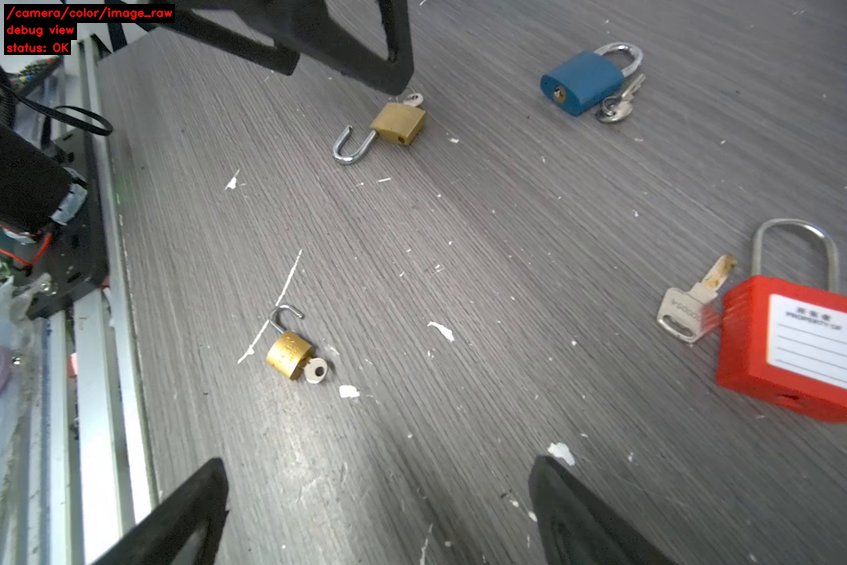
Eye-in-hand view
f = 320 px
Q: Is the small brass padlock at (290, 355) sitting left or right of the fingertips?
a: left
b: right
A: a: left
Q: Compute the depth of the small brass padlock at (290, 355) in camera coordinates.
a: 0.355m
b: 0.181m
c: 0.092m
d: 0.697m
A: b: 0.181m
